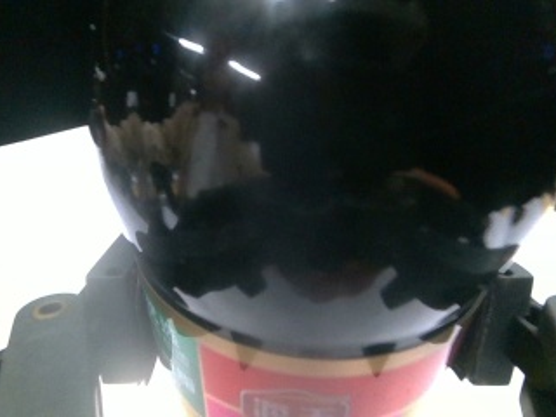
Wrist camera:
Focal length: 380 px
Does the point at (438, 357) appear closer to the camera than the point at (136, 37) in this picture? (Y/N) N
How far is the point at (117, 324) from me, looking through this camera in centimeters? Estimated at 7.5 cm.
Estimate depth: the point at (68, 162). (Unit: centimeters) Around 40.3 cm.
